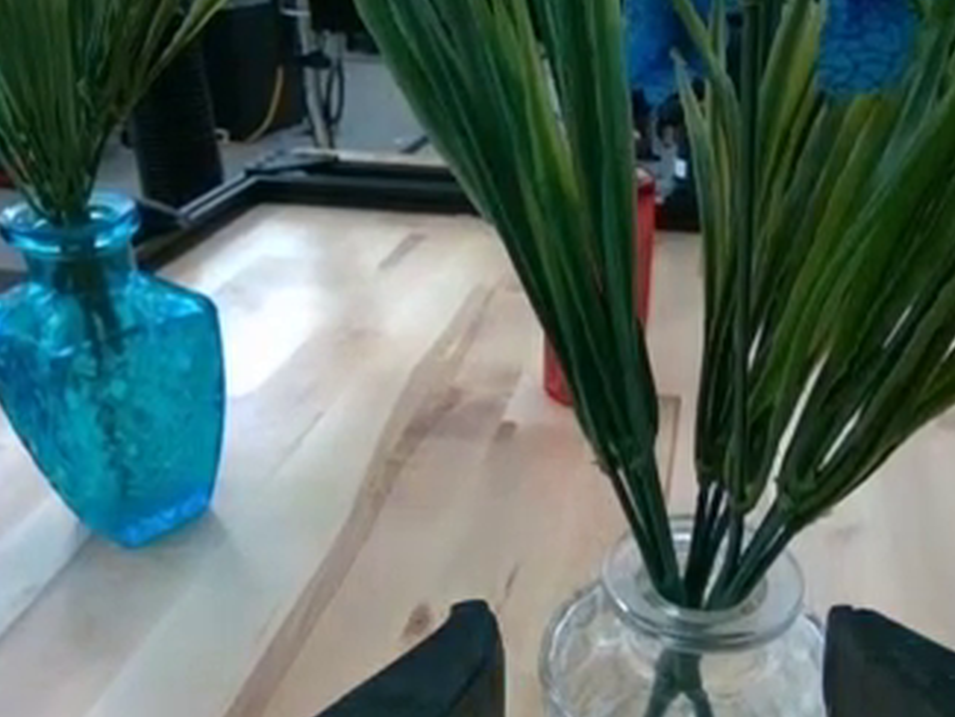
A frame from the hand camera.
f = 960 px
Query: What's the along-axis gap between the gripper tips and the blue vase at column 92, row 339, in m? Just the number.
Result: 0.233
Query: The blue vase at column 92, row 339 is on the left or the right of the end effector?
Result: left
